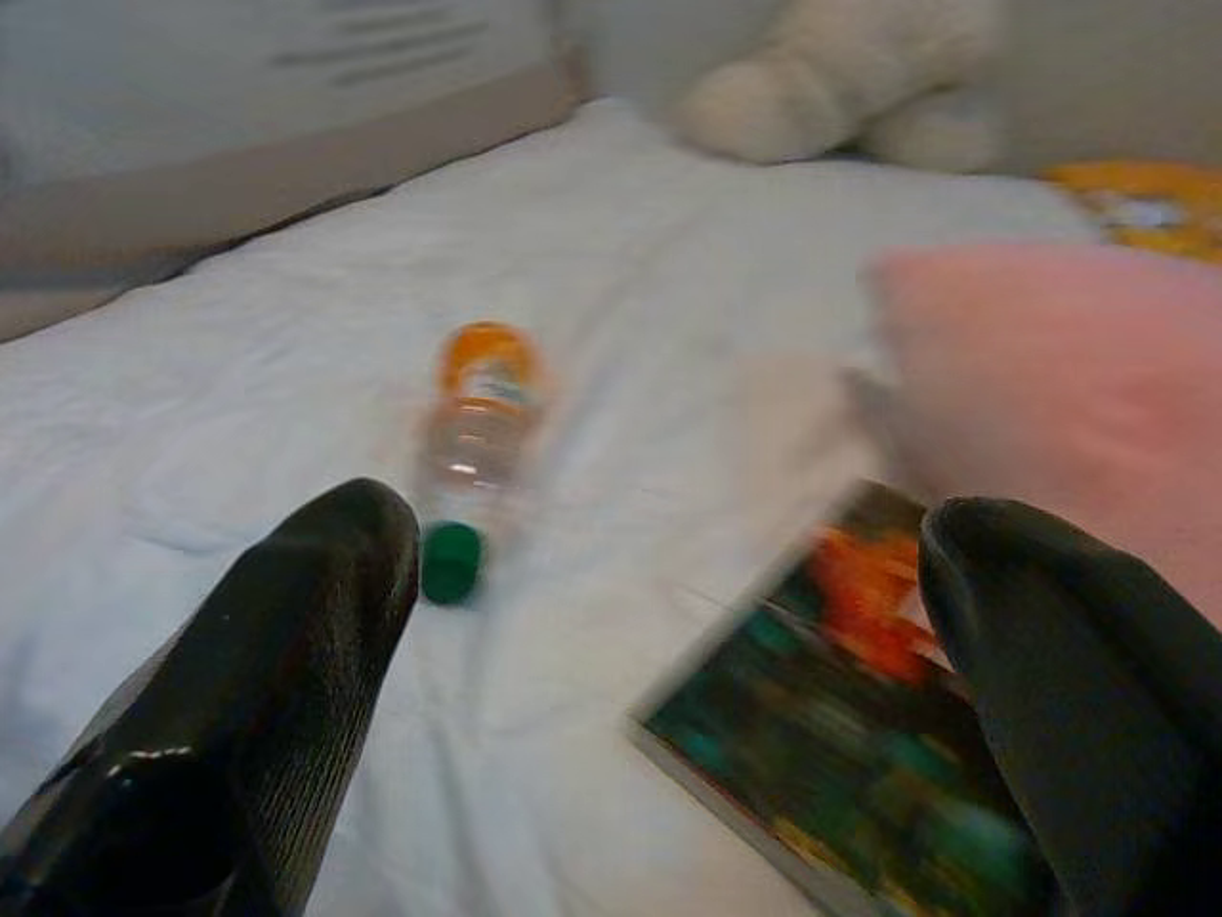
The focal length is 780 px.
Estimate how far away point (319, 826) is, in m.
0.07
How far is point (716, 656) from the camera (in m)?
0.32
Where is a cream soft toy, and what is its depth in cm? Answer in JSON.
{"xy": [881, 75], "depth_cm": 100.3}
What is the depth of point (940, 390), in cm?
37.4
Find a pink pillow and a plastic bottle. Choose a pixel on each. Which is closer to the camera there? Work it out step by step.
Pink pillow: pixel (1058, 367), depth ~ 31.9 cm
Plastic bottle: pixel (485, 415), depth ~ 39.2 cm
Depths: 31.9 < 39.2
Closer: pink pillow
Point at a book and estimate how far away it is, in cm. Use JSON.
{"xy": [816, 725], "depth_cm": 29.1}
